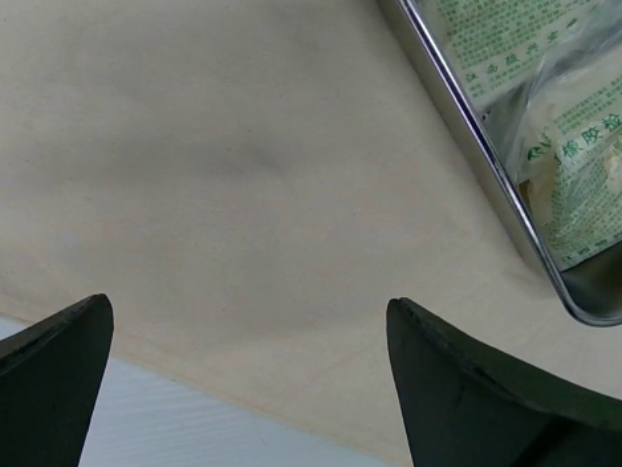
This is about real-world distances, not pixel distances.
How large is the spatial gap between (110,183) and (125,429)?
0.448 ft

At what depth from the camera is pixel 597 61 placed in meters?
0.247

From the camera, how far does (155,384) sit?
0.263 m

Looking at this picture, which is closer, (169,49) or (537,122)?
(169,49)

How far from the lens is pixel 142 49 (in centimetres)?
20.6

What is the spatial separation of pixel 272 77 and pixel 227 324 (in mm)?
120

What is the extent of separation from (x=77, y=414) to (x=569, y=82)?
0.792 feet

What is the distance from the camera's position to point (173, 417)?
27.3 cm

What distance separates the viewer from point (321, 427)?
11.64 inches

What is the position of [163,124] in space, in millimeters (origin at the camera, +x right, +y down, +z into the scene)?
(-63, -46, 218)

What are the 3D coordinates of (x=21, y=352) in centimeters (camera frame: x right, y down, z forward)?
(-5.5, 2.3, 9.4)

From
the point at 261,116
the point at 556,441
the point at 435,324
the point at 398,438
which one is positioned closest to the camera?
the point at 556,441

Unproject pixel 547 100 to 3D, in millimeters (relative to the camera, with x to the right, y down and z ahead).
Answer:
(106, -60, 245)

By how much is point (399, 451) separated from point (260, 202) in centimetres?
18.1

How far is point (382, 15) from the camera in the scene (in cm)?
22.1

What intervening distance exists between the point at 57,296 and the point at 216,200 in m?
0.088

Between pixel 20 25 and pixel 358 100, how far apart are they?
0.140m

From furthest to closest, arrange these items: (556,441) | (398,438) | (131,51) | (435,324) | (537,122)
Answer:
(398,438) → (537,122) → (131,51) → (435,324) → (556,441)

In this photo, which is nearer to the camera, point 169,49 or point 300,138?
point 169,49

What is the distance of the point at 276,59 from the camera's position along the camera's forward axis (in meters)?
0.218

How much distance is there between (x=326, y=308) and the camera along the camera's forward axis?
267 mm

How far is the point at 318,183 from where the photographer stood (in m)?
0.242

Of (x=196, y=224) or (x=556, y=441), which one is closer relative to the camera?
(x=556, y=441)
